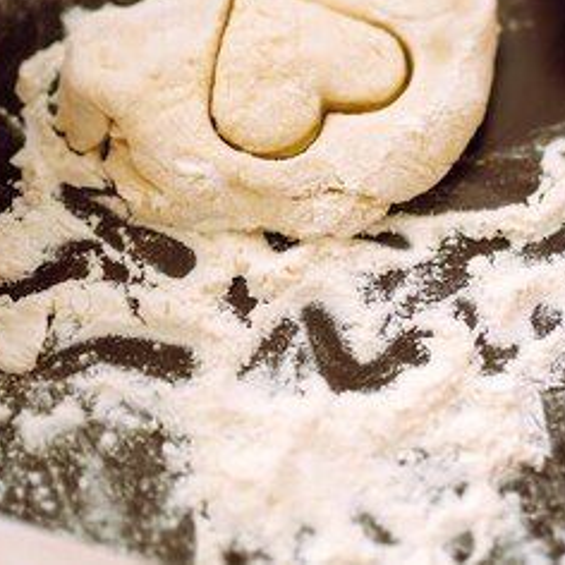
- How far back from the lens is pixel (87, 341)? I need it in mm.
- approximately 483 millimeters
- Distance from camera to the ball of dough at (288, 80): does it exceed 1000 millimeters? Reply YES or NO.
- NO
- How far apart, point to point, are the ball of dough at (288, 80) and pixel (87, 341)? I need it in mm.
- approximately 76 millimeters
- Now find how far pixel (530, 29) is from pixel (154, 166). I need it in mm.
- approximately 103 millimeters
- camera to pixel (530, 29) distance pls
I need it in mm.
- approximately 531 millimeters
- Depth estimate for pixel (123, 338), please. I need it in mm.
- approximately 483 millimeters
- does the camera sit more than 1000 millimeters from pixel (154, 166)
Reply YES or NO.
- NO
